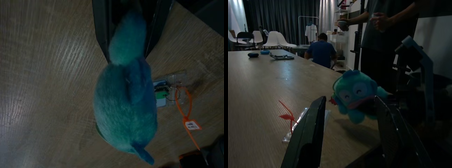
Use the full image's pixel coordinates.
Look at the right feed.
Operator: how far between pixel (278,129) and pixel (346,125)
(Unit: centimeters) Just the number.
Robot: 13.4
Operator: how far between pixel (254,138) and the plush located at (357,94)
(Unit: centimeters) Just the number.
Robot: 19.5
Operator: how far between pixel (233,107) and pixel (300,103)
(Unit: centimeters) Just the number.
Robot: 15.5
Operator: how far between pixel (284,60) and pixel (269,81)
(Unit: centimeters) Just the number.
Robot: 40.8
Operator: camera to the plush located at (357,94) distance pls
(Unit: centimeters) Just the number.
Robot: 25.0
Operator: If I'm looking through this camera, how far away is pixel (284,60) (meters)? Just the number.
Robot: 0.898
